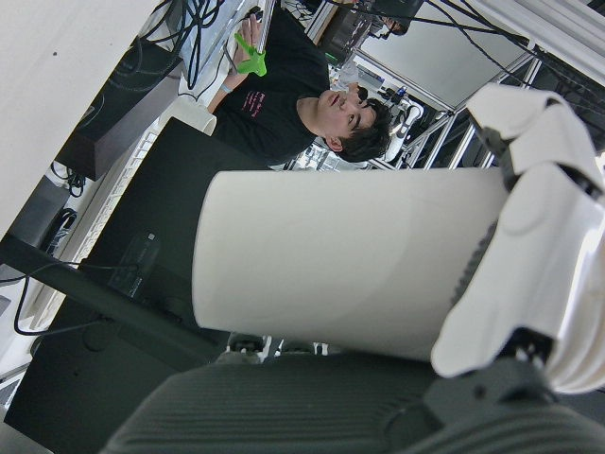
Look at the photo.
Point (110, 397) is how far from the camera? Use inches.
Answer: 25.1 inches
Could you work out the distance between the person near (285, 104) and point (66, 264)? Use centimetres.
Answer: 88.9 centimetres
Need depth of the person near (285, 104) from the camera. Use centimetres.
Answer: 130.9 centimetres
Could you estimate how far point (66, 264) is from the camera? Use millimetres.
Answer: 566 millimetres
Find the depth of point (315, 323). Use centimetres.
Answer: 12.1 centimetres
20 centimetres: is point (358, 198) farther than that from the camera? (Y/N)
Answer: N
